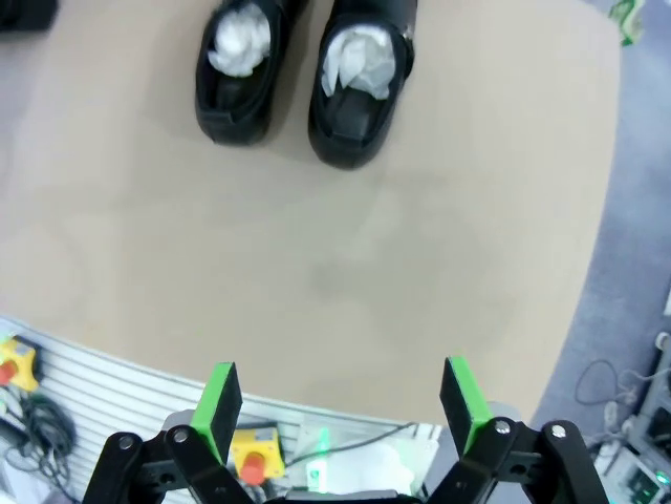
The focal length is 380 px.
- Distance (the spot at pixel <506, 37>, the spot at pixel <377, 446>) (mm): 612
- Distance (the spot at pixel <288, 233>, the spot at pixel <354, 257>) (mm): 74
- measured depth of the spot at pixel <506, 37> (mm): 359
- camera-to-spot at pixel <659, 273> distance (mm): 1382
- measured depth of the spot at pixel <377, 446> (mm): 566
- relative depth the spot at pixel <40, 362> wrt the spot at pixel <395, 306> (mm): 137
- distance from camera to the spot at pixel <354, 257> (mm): 402
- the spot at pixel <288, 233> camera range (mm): 395
